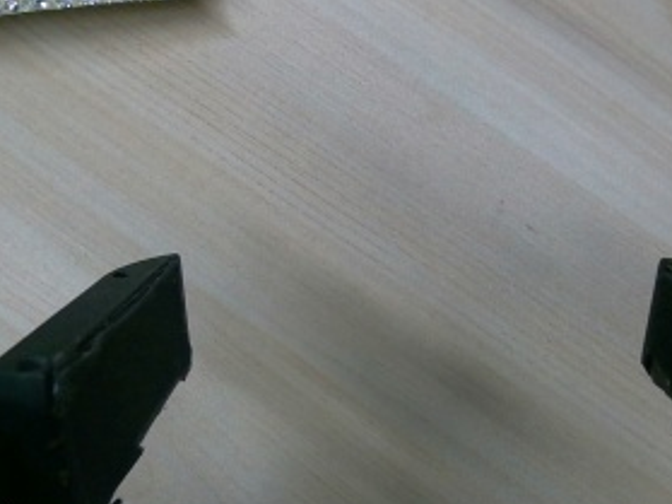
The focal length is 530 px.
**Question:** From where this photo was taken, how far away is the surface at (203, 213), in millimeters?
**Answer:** Approximately 144 millimeters

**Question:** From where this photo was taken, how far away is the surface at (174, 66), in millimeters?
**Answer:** Approximately 149 millimeters

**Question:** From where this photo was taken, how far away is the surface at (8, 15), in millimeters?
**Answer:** Approximately 152 millimeters

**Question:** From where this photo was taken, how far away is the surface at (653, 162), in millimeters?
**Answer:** Approximately 143 millimeters

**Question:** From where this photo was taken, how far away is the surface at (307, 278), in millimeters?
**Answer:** Approximately 141 millimeters

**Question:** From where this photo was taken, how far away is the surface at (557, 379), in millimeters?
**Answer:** Approximately 136 millimeters

